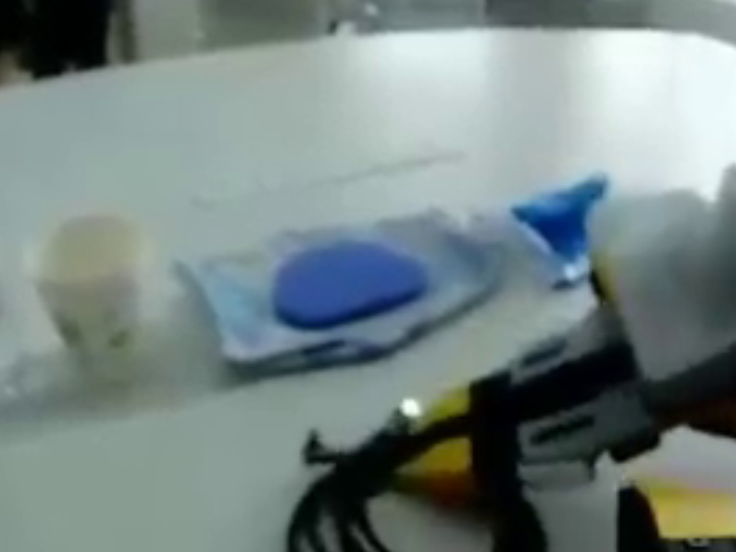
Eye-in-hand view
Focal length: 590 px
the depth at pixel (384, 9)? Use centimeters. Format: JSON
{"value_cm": 254}
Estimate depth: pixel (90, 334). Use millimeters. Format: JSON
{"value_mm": 286}
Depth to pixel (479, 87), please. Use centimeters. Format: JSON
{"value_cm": 85}
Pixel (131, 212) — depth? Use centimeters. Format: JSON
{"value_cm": 48}
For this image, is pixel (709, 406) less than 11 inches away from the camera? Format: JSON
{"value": true}
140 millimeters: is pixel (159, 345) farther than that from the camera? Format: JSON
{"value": true}
